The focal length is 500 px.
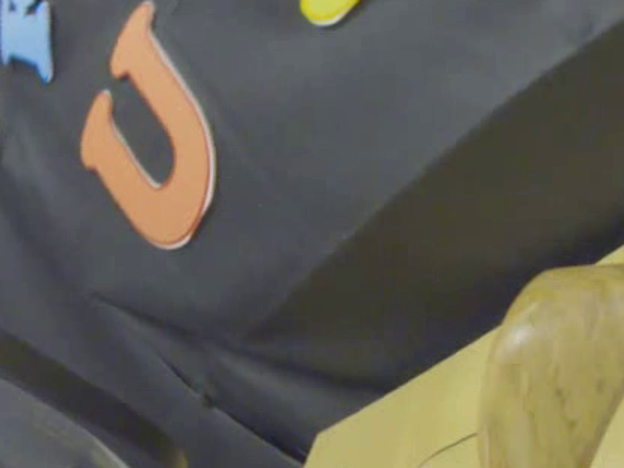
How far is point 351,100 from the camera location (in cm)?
44.3

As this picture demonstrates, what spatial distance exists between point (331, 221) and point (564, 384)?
457 mm

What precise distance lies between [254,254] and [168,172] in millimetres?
171

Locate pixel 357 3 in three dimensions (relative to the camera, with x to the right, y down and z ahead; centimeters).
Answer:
(1.6, -22.4, 39.3)

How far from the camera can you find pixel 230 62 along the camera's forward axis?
50.1 centimetres

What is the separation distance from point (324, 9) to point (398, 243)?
10.77 inches

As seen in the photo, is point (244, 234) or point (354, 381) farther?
point (354, 381)

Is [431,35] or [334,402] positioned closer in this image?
[431,35]

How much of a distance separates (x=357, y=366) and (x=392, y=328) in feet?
0.40

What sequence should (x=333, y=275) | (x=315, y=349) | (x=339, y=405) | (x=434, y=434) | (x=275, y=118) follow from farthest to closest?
(x=339, y=405), (x=315, y=349), (x=333, y=275), (x=275, y=118), (x=434, y=434)

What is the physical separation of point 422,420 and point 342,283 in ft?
0.66

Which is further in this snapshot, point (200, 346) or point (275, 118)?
point (200, 346)

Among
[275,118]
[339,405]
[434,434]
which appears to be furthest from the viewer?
[339,405]

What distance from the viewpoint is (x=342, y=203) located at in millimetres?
508

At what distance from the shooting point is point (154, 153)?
0.63 m

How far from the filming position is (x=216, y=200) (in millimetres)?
605

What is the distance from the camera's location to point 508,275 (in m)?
0.47

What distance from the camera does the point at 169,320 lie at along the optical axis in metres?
0.85

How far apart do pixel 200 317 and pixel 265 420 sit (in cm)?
29.6

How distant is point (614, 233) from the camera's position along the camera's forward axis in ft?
1.29

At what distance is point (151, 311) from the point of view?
85.6 centimetres

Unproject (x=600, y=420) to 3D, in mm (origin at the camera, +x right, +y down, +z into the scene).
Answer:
(50, 39, 73)

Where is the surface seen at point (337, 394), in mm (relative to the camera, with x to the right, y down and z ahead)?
(29, 286, 767)
